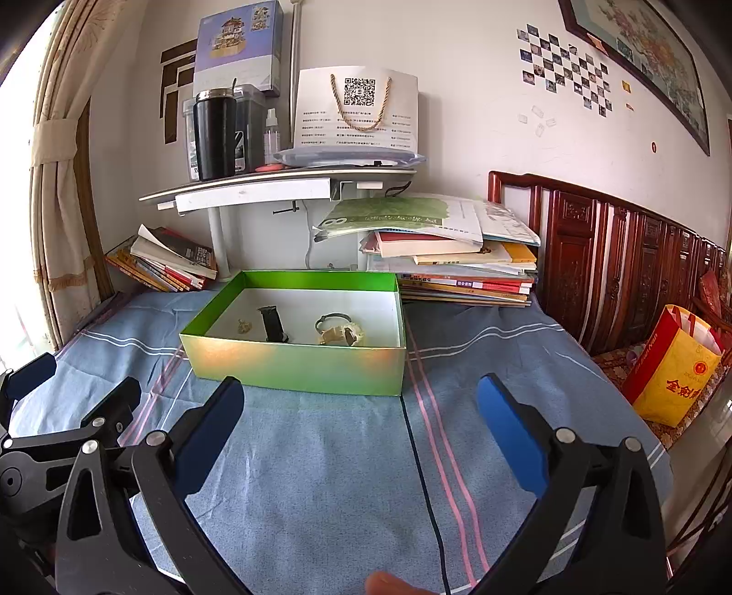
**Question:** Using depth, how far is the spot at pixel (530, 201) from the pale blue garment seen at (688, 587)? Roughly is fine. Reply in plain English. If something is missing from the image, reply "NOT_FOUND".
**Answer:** NOT_FOUND

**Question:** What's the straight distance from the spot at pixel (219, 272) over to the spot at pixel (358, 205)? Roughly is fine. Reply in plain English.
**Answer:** The vector from the spot at pixel (219, 272) to the spot at pixel (358, 205) has a length of 15 inches.

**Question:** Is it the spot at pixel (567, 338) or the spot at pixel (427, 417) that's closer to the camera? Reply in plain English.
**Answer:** In the depth comparison of the spot at pixel (567, 338) and the spot at pixel (427, 417), the closer one is the spot at pixel (427, 417).

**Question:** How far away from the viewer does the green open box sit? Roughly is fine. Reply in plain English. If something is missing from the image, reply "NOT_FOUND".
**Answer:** The camera depth at the green open box is 12 inches.

